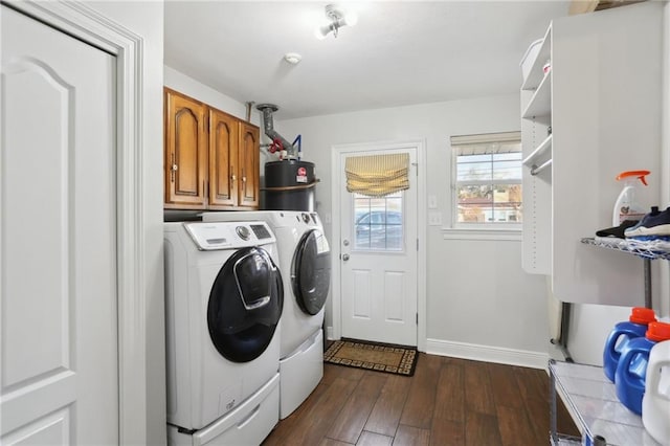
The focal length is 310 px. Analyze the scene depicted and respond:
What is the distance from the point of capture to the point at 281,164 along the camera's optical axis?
279 cm

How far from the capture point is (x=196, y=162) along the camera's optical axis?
211cm

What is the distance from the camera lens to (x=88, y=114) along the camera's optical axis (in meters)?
1.07

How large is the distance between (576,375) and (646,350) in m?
0.34

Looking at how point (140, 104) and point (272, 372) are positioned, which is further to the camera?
point (272, 372)

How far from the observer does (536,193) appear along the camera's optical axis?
1.75 metres

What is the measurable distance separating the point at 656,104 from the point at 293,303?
1.91 meters

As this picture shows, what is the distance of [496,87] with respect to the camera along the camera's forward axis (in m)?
2.53

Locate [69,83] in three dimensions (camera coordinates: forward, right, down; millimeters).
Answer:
(1021, -863, -454)

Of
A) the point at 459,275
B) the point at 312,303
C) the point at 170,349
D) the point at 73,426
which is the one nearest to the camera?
the point at 73,426

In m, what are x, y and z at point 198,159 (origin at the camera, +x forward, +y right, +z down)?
(2.13, -0.93, -0.43)

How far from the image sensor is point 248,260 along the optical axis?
1.58 meters

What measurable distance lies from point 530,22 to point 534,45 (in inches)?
8.8

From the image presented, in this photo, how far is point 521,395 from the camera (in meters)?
2.18

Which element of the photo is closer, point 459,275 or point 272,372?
point 272,372

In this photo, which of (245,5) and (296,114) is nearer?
(245,5)

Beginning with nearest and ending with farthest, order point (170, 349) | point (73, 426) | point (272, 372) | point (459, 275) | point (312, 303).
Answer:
point (73, 426), point (170, 349), point (272, 372), point (312, 303), point (459, 275)

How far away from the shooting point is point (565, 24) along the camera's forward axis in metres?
1.10

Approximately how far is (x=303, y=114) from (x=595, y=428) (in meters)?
3.07

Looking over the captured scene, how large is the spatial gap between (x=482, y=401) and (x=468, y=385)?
209 mm

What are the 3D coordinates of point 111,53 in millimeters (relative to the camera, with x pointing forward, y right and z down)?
(1149, -818, -619)

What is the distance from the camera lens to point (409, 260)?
2.99 metres

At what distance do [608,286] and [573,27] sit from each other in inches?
35.7
